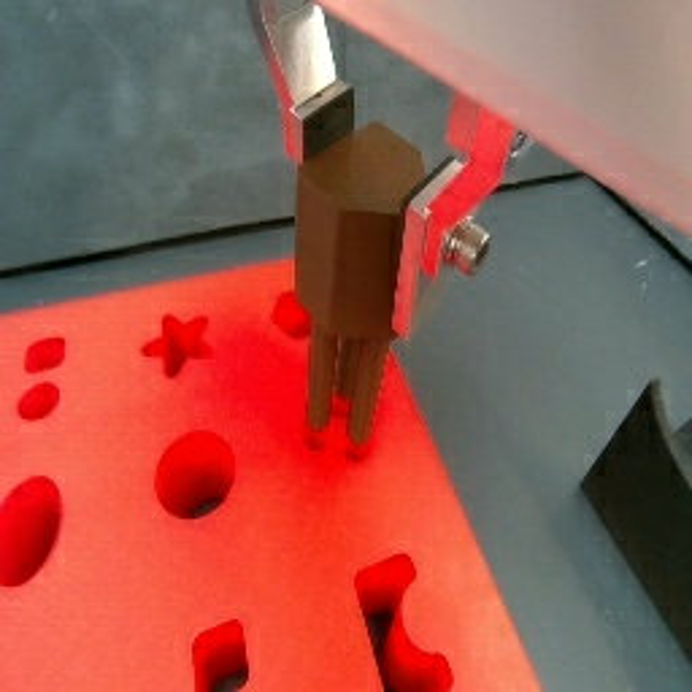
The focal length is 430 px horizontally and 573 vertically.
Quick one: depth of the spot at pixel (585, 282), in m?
Around 0.379 meters
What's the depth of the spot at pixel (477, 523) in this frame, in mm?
Around 246 millimeters
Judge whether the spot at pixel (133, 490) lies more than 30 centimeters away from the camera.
No
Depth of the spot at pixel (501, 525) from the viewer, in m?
Around 0.247 meters
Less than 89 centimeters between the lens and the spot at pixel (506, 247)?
Yes
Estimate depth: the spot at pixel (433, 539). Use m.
Around 0.185 meters
